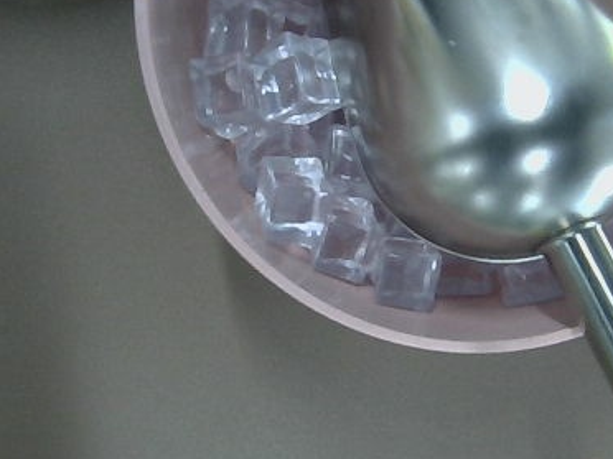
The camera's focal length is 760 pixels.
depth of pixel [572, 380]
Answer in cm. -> About 32.6 cm from the camera.
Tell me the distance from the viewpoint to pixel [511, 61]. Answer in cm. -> 21.9 cm.
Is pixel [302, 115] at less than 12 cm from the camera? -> no
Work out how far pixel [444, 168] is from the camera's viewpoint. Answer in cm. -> The camera is 22.5 cm from pixel [444, 168].
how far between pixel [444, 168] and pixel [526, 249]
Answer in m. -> About 0.035 m.
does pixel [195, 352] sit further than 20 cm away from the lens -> yes
